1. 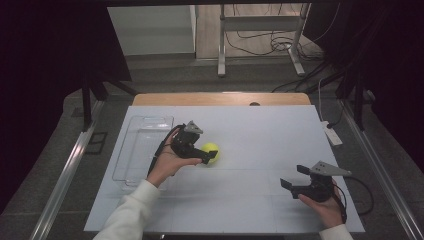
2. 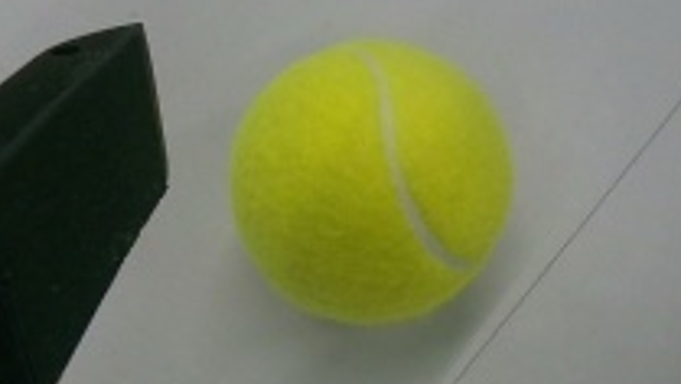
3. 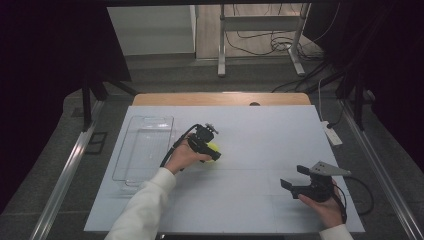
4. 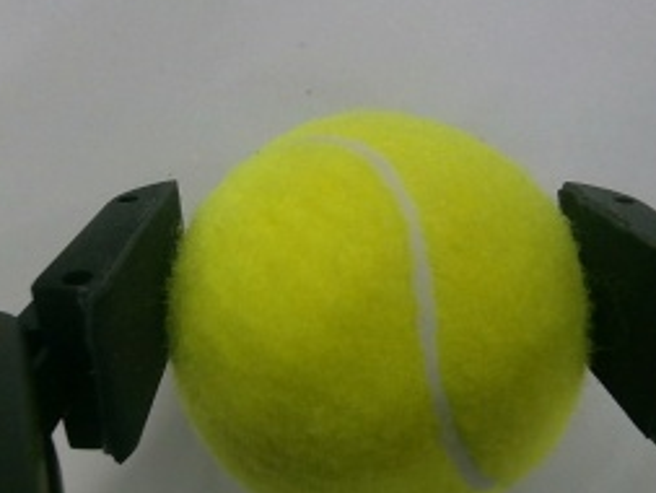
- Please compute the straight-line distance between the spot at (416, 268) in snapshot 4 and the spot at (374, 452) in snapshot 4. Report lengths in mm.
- Best guess: 26 mm.
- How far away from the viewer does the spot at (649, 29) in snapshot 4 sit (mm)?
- Looks like 144 mm.
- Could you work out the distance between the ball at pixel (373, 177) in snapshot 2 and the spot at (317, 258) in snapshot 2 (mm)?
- Close to 21 mm.
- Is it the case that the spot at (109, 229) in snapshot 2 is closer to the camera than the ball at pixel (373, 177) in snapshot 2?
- yes
